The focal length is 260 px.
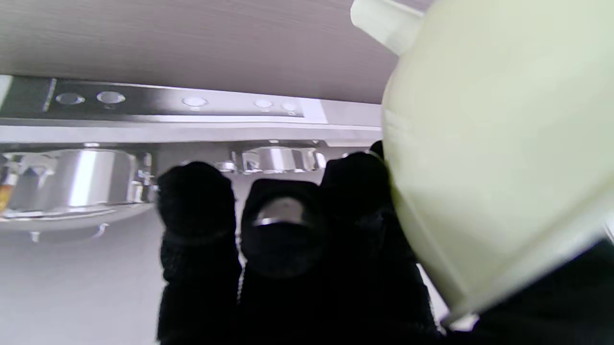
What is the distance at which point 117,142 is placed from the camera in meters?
0.316

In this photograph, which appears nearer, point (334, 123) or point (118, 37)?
point (118, 37)

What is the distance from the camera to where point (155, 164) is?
321mm

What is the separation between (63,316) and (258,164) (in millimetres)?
248

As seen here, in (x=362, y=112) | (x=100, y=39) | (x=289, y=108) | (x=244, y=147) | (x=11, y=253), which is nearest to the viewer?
(x=11, y=253)

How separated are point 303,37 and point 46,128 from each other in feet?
1.046

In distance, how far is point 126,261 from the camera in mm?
271

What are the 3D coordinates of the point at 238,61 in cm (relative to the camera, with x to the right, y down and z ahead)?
(-9.9, -14.4, 34.6)

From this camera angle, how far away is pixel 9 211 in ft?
0.806

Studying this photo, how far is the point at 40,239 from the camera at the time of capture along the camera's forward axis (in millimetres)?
255

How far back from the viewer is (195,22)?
0.280 meters

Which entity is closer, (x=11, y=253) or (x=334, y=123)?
(x=11, y=253)

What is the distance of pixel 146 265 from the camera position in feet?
0.901

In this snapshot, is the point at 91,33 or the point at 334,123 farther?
the point at 334,123

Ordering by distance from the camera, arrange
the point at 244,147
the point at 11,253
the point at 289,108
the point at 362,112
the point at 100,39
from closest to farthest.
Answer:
the point at 11,253 < the point at 100,39 < the point at 244,147 < the point at 289,108 < the point at 362,112

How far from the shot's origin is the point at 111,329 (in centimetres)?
24.2

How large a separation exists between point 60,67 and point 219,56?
186 millimetres

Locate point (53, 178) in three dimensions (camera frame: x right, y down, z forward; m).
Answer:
(-0.273, 0.009, 0.271)

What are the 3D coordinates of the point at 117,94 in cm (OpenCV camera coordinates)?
(-26.1, -10.1, 34.6)

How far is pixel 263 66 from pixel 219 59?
57 mm

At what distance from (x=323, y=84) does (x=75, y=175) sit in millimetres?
345

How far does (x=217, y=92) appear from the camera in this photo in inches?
15.65

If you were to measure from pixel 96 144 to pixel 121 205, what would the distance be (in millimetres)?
85
